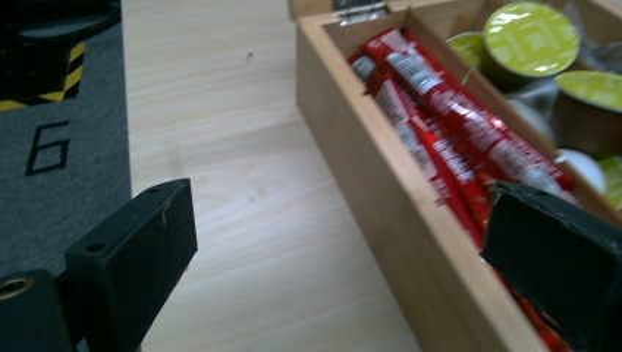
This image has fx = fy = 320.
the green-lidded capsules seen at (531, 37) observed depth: 190 mm
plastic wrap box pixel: can't see any plastic wrap box
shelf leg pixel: can't see any shelf leg
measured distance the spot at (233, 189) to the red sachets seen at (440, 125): 138 mm
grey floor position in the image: (47, 147)
